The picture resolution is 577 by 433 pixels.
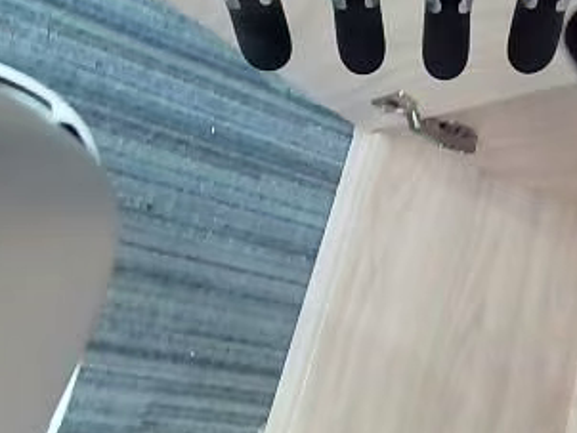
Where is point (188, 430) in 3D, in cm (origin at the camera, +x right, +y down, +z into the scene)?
(-9.1, 20.7, 62.6)

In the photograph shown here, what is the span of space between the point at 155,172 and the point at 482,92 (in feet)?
1.12

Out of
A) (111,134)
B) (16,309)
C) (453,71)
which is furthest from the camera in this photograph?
(111,134)

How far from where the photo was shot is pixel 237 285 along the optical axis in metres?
0.64

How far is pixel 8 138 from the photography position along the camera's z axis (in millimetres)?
118

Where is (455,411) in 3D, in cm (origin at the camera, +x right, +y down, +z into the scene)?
(18.4, 21.6, 63.4)

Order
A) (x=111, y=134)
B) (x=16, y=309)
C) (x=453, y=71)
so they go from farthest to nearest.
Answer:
(x=111, y=134)
(x=453, y=71)
(x=16, y=309)

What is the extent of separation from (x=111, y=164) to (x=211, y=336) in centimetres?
19.4

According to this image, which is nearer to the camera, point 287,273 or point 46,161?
point 46,161

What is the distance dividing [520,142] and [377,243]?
0.19m

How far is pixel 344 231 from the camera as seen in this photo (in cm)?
61.2

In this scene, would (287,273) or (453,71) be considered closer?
(453,71)

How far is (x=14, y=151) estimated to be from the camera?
11.7 centimetres

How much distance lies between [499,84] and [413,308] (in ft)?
1.01

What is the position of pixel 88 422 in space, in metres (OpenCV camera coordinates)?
(-0.171, 0.183, 0.600)

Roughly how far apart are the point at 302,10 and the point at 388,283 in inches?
12.02

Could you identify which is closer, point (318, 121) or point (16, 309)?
point (16, 309)

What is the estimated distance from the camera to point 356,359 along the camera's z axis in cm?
60.2

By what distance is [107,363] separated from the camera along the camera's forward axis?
1.978ft

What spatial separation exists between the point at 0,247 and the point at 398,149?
524 millimetres

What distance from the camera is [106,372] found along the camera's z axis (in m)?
0.60

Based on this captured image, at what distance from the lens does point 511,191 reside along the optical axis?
64.4 centimetres

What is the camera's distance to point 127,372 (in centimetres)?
60.8
